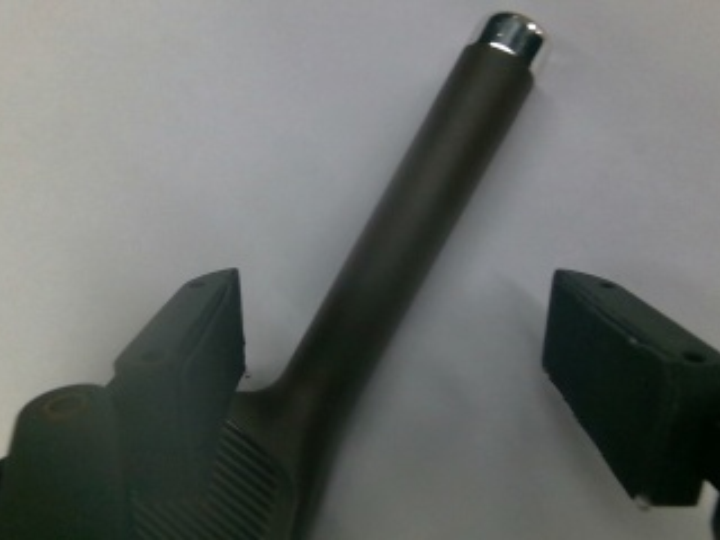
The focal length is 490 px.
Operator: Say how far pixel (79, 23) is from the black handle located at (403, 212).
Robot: About 12.2 centimetres.
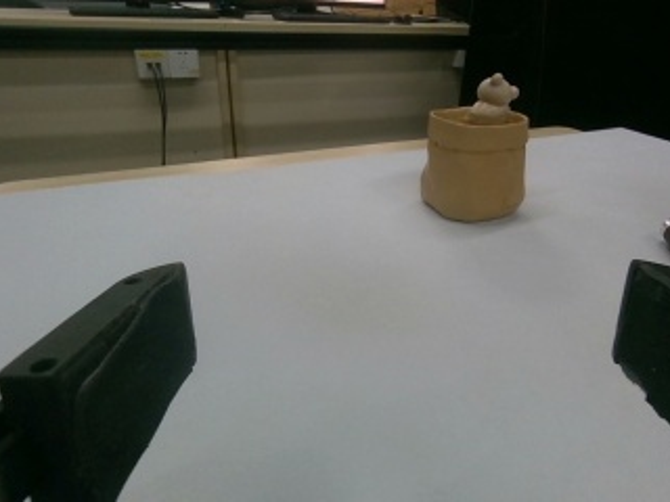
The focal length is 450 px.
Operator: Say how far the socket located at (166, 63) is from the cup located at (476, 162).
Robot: About 126.8 centimetres.
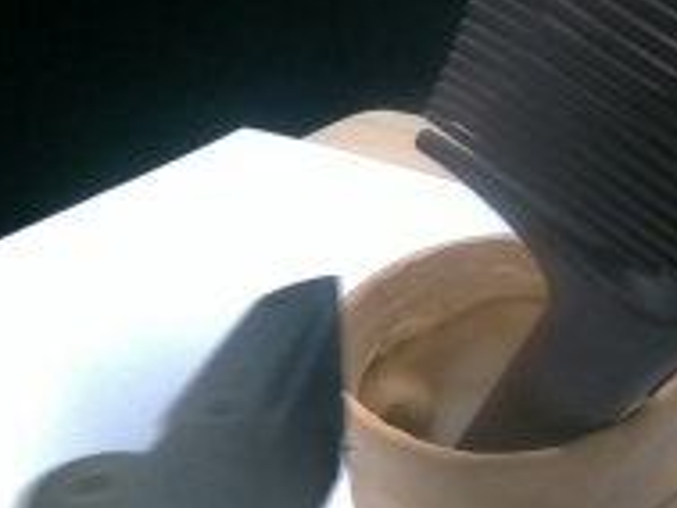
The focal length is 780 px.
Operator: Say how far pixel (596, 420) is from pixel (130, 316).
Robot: About 26.7 centimetres.
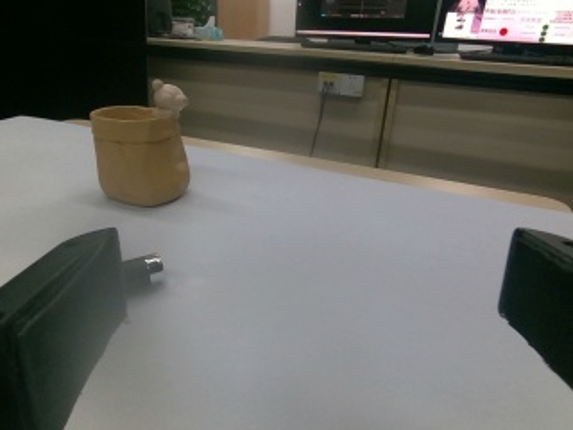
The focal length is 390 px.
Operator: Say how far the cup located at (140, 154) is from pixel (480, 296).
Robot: About 27.9 centimetres.
